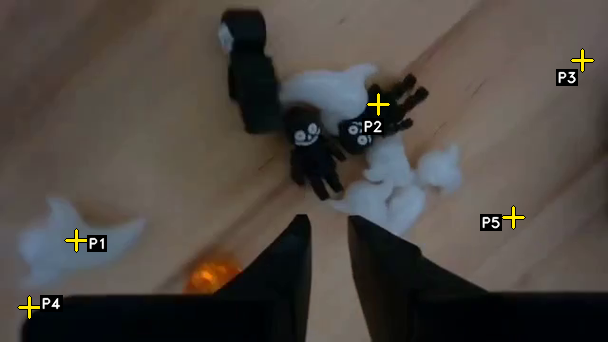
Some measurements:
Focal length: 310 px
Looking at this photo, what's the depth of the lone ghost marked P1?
Close to 9.7 centimeters.
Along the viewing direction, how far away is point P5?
About 18.5 centimeters from the camera.
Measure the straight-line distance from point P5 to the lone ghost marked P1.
They're about 21.7 centimeters apart.
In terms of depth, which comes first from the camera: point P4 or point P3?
Point P4 is nearer the lens.
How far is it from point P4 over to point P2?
Just about 14.0 centimeters.
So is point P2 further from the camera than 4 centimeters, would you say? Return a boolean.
True
